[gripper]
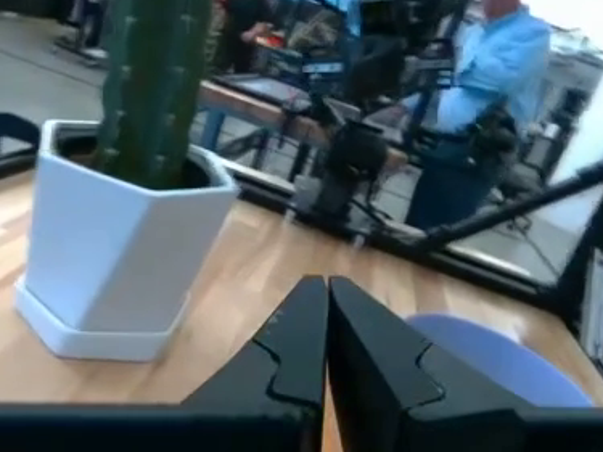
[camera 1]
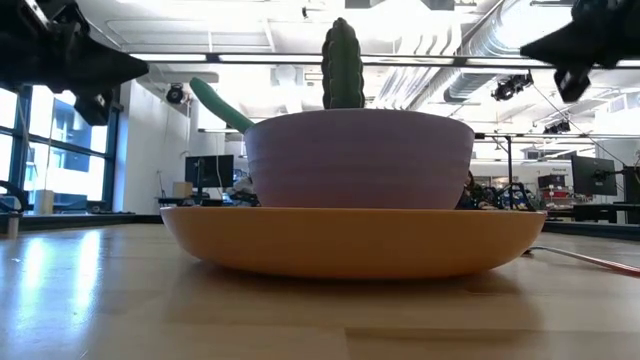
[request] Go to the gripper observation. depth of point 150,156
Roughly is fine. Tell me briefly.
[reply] From the lens, point 150,156 is about 337 mm away.
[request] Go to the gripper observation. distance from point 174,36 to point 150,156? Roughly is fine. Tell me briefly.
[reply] From point 174,36 to point 150,156 it is 78 mm.
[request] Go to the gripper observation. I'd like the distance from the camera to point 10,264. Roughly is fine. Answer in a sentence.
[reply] The distance between the camera and point 10,264 comes out to 432 mm.
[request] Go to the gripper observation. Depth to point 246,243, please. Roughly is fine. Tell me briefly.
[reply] The camera sees point 246,243 at a depth of 652 mm.
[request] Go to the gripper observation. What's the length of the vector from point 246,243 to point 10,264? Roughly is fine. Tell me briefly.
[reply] From point 246,243 to point 10,264 it is 282 mm.
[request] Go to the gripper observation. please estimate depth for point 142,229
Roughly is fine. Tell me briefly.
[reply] Looking through the camera, point 142,229 is about 320 mm away.
